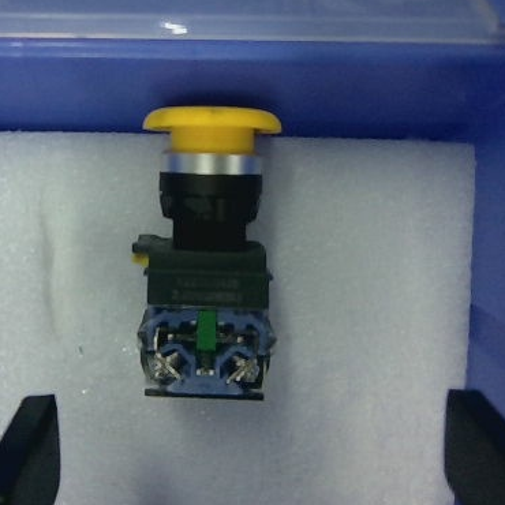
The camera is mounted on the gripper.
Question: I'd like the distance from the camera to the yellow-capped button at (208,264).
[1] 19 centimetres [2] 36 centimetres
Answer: [1]

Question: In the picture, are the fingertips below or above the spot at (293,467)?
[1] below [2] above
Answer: [2]

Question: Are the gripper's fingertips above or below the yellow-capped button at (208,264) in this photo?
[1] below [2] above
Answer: [1]

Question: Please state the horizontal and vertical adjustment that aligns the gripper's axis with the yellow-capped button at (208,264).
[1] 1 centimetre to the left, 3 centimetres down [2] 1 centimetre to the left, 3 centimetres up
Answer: [2]

